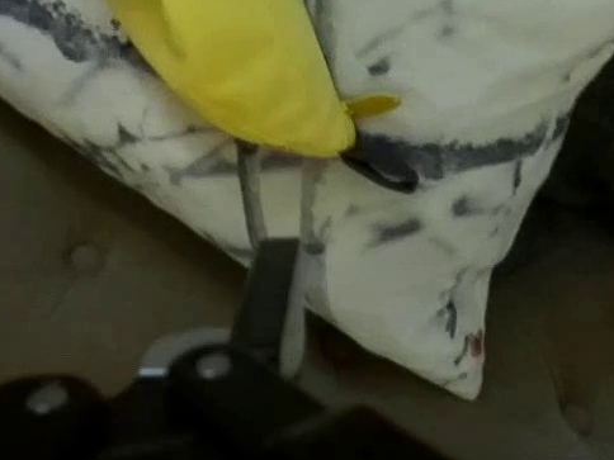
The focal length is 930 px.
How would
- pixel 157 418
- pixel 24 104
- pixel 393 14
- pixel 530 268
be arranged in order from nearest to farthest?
pixel 157 418
pixel 393 14
pixel 24 104
pixel 530 268

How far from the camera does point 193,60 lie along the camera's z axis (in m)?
0.382

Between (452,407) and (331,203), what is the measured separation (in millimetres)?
179

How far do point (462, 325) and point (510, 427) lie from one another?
87 millimetres

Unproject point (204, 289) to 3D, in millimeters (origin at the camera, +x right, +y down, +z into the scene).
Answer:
(-58, 34, 550)

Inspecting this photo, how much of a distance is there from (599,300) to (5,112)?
0.403m

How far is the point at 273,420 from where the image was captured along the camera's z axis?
0.104m

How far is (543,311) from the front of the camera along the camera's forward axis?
610 millimetres

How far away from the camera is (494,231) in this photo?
0.480 meters

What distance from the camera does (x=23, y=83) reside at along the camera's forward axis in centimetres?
48.4

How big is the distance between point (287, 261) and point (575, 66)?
0.325 metres

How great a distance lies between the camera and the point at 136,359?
53.3cm

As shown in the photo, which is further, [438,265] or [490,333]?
[490,333]

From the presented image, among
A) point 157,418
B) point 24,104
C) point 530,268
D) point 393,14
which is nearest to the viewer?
point 157,418

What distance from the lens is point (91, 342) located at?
21.00 inches

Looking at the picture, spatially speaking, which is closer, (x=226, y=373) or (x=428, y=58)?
(x=226, y=373)

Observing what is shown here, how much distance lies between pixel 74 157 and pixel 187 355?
0.479 meters

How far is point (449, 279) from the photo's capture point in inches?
19.05

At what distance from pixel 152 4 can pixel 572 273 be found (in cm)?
37.0

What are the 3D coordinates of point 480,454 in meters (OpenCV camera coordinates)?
(0.102, 0.131, 0.549)

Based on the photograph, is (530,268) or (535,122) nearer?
(535,122)

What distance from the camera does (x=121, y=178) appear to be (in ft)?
1.615

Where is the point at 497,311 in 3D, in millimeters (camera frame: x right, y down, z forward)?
(124, 53, 601)
